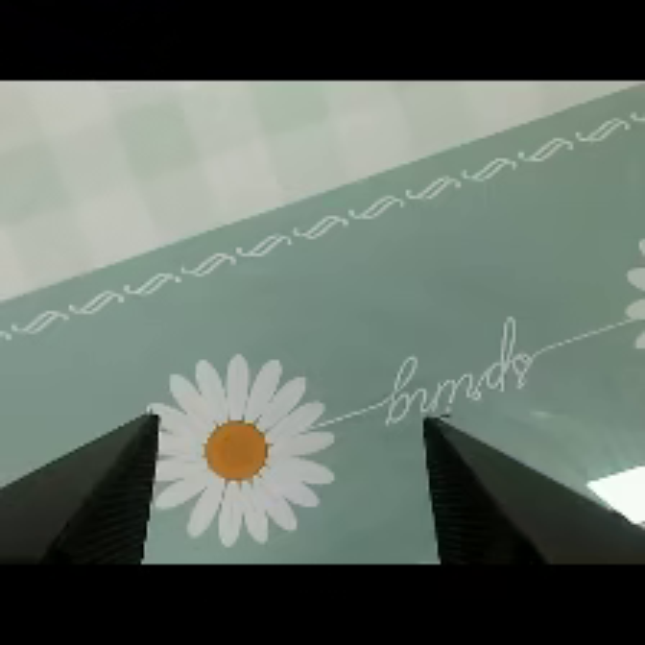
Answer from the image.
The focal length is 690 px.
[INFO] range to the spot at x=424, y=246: 415 mm.
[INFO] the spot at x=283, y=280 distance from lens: 413 mm.
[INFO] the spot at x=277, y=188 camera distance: 404 mm.
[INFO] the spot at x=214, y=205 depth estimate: 404 mm.
